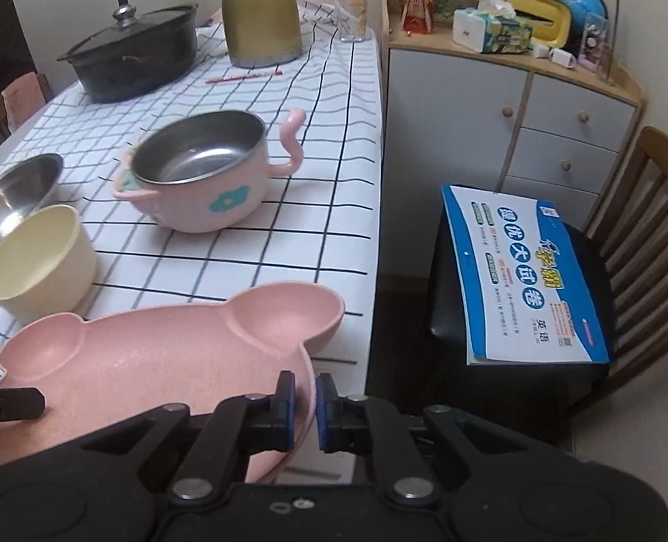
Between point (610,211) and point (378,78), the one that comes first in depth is point (378,78).
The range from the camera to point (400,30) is 0.675 m.
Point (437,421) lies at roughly 0.083 m from the camera.
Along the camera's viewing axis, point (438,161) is 0.817 m out.
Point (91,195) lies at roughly 0.381 m from the camera.
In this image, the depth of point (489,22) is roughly 0.554 m.
